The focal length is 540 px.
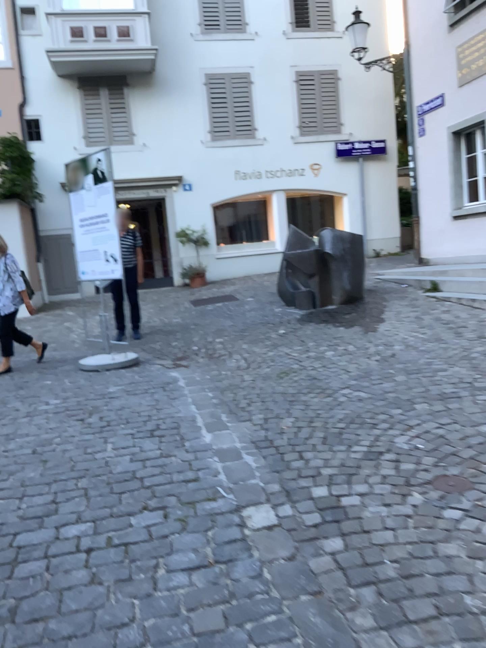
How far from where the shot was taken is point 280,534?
2301 mm

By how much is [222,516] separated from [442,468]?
1.11 metres

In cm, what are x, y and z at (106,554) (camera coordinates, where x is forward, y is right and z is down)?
(226, -56, 99)

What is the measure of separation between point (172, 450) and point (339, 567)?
151cm

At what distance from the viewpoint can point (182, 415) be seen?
400 cm

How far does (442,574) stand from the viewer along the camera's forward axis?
1908 mm

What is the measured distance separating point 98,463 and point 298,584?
5.33 ft

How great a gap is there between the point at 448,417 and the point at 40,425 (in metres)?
2.83

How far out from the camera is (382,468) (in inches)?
109

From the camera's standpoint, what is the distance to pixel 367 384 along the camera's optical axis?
422cm

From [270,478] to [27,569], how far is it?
3.96 feet

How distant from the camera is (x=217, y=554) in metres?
2.20

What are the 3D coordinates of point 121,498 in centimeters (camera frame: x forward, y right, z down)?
(274, -61, 91)

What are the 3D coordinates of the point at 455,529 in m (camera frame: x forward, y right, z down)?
(2.16, 0.85, 0.84)

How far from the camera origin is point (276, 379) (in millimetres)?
4691

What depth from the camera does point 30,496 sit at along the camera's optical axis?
285 cm

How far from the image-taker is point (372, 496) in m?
2.50
